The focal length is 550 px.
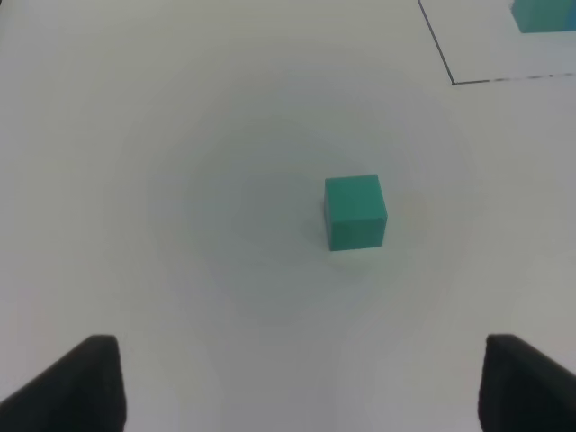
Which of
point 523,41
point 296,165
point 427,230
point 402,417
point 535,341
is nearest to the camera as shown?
point 402,417

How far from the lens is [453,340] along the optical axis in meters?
0.380

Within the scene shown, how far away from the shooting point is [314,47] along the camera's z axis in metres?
0.565

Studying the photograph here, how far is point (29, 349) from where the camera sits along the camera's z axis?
0.383 metres

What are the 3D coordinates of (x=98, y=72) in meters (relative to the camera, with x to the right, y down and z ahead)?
(-0.188, -0.140, 0.549)

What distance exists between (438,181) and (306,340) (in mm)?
181

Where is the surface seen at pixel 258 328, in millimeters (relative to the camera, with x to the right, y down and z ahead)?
(-20, 82, 388)

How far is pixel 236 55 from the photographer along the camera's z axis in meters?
0.561

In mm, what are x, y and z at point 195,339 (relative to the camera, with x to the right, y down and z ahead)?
(-64, 89, 384)

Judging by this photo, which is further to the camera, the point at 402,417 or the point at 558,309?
the point at 558,309

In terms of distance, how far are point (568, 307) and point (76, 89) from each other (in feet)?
1.533

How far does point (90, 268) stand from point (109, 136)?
0.452 feet

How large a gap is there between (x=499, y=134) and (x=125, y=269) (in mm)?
339

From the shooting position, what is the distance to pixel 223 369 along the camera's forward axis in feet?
1.219

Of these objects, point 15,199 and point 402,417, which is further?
point 15,199

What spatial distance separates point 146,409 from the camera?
1.171ft

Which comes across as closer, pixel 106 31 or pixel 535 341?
pixel 535 341

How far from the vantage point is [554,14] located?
1.840 feet

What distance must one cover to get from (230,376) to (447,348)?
149mm

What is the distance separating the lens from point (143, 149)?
48.9 centimetres

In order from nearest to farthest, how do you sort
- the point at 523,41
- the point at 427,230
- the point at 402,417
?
the point at 402,417 < the point at 427,230 < the point at 523,41

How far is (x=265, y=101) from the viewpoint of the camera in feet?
1.711

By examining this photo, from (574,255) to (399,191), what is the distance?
139 millimetres
